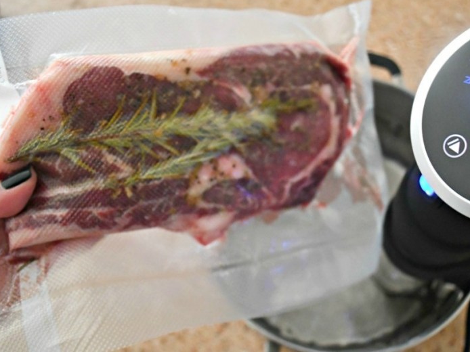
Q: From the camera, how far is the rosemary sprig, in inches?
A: 11.1
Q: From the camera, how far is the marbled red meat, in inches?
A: 11.1
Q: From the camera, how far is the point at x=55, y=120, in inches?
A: 10.5
